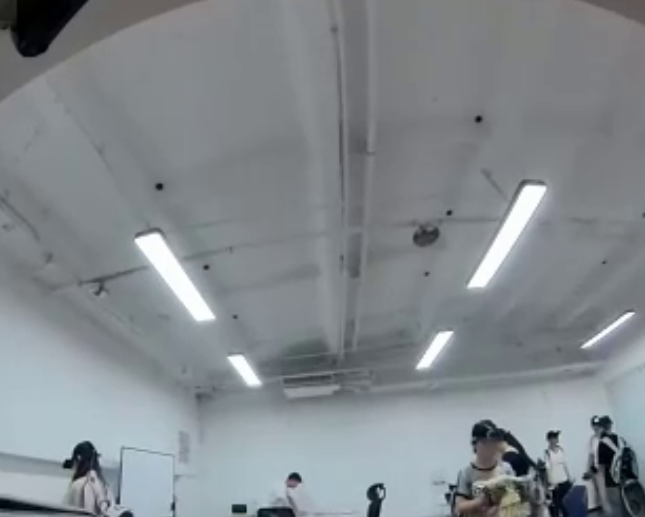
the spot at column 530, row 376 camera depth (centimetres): 528.7
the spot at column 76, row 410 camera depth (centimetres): 246.1
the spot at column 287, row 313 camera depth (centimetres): 428.1
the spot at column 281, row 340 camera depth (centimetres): 486.0
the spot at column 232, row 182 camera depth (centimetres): 264.1
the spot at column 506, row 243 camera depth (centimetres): 252.7
